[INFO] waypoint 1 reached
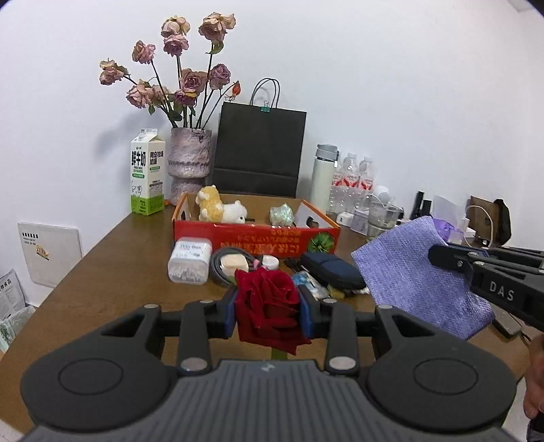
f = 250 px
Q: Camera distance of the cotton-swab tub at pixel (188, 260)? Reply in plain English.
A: The camera is 0.368 meters from the cotton-swab tub at pixel (188, 260).
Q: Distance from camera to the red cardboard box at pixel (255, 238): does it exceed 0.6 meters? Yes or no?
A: no
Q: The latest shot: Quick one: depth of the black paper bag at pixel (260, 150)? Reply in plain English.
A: Maybe 0.711 meters.
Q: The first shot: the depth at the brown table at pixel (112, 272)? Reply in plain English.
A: I'd say 0.363 meters.
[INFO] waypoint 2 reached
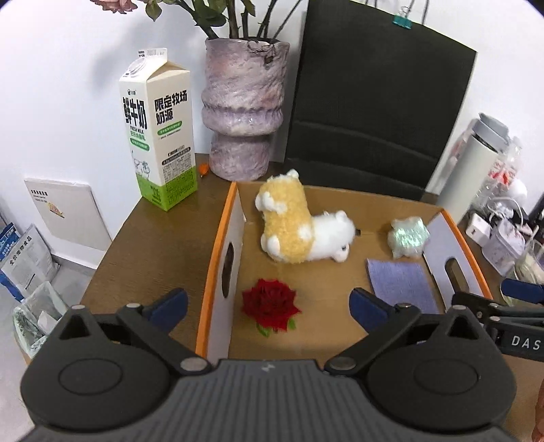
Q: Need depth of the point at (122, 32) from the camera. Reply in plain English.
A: 0.332 meters, roughly.
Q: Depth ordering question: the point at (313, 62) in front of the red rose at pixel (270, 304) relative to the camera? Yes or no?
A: no
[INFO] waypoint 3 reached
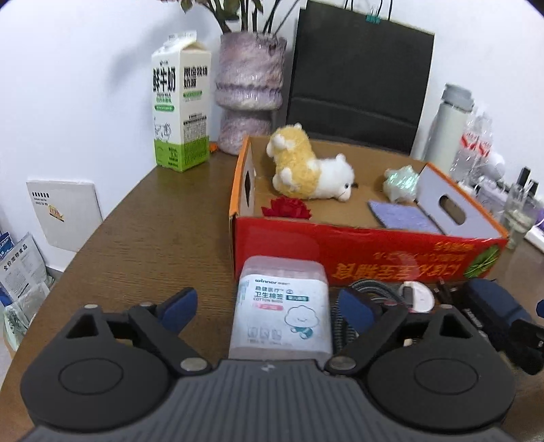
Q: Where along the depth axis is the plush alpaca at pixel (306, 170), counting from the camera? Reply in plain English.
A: 0.314 meters, roughly.
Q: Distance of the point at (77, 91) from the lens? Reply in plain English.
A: 0.485 meters or so.
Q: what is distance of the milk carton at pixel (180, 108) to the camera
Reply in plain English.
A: The depth is 0.334 meters.
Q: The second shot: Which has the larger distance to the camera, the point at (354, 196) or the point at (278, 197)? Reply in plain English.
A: The point at (354, 196) is the farther one.
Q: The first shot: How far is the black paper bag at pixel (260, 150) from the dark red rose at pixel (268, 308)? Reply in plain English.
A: I get 0.649 meters.
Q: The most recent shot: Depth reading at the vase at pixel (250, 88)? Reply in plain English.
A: 0.388 meters or so.
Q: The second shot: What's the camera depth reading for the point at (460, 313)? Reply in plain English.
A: About 0.073 meters.
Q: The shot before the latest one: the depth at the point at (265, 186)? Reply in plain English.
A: Maybe 0.291 meters.
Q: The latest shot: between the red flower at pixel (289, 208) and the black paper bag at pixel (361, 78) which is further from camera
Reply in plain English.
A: The black paper bag, by depth.
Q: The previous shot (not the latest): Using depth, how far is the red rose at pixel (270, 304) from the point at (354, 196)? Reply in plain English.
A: The distance is about 0.184 meters.
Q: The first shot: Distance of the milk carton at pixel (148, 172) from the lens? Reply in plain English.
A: Somewhere near 0.592 meters.
